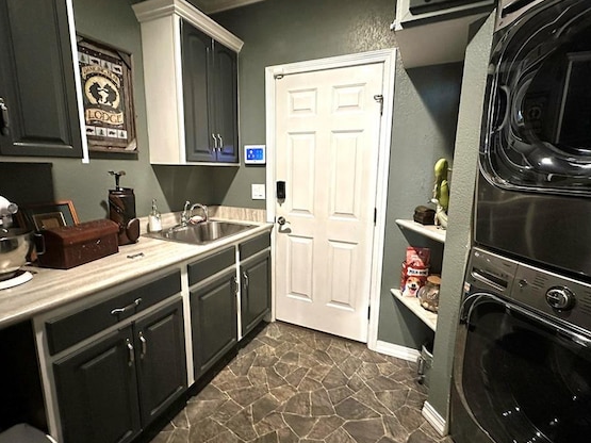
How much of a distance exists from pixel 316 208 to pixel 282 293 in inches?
32.7

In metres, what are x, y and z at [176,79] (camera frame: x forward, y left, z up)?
(1.78, 0.76, 0.92)

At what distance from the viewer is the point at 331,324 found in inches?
90.2

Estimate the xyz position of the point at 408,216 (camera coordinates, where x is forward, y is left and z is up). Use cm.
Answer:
(191, -79, 4)

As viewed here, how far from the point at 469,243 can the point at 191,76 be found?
1.93 metres

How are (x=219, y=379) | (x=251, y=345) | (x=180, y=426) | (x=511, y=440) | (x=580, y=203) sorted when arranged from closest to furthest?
(x=580, y=203)
(x=511, y=440)
(x=180, y=426)
(x=219, y=379)
(x=251, y=345)

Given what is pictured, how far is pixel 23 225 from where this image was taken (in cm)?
140

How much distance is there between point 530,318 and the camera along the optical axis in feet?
3.03

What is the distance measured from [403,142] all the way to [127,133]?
183 centimetres

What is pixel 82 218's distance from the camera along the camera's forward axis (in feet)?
5.46

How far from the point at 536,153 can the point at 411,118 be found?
100 cm

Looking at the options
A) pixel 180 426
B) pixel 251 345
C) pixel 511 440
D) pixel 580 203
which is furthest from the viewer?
pixel 251 345

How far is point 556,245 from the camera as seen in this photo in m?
0.84

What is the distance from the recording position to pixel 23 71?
3.53ft

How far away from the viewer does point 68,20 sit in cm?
118

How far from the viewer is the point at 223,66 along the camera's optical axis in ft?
6.87

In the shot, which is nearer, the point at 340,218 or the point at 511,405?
the point at 511,405

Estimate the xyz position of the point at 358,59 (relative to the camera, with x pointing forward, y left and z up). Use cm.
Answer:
(186, -44, 113)

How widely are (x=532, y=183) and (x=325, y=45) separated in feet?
5.52

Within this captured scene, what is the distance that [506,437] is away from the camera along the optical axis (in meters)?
1.06

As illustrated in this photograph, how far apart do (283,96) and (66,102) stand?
138 cm

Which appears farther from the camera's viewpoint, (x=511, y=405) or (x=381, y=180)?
(x=381, y=180)

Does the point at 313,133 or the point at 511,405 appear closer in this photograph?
the point at 511,405
